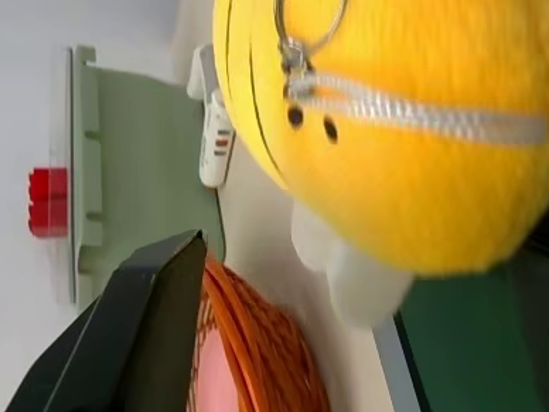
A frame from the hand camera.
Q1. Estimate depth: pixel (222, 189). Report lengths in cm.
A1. 52.9 centimeters

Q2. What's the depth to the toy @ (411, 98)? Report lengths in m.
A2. 0.075 meters

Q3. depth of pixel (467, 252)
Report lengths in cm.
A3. 7.9 centimeters

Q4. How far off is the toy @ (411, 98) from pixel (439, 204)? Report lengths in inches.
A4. 0.6 inches

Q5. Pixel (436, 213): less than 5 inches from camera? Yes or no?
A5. Yes

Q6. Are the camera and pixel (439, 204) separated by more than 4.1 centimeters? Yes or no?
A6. Yes

